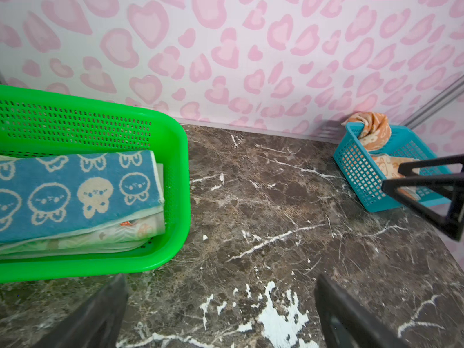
Estimate the straight-line distance from the gripper tips to the green basket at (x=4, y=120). Answer in inches. Digits only.

17.6

Can you tell me the distance from the gripper's fingers to the blue bunny towel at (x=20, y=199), in inches? Digits only.

13.4

